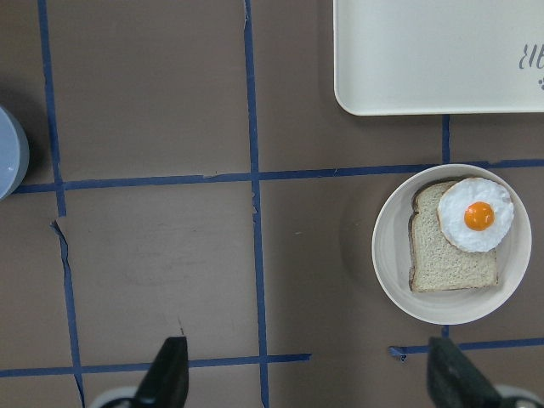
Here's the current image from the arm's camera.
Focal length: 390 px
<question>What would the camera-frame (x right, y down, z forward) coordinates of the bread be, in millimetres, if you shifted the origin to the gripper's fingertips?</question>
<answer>[194, 19, 328]</answer>
